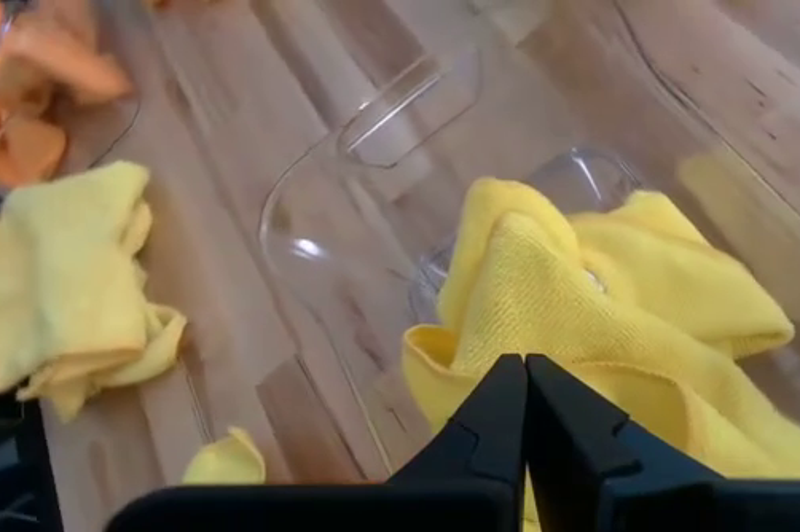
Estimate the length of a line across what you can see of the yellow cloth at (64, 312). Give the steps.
Real size ≈ 15.9 cm
Edge pixels: (33, 184), (85, 398)
Size in pixels = √((85 − 33)² + (398 − 184)²) = 220 px
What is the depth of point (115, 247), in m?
0.35
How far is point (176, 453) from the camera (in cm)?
34.2
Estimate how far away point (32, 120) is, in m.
0.46
